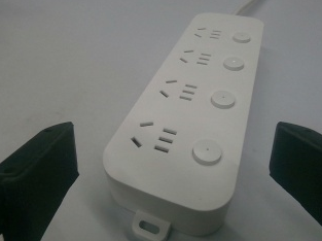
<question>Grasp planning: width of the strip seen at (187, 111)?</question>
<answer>7 cm</answer>
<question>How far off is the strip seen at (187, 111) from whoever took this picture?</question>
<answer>13 cm</answer>
